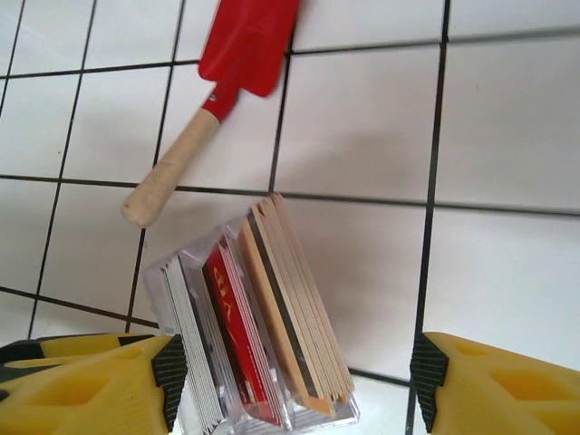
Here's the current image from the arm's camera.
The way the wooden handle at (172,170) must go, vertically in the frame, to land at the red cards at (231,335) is down.
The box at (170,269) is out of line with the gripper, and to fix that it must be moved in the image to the right.
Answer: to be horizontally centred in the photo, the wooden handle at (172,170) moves right.
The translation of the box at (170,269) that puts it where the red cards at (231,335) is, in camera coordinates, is 0.03 metres to the right, 0.03 metres down and 0.01 metres back.
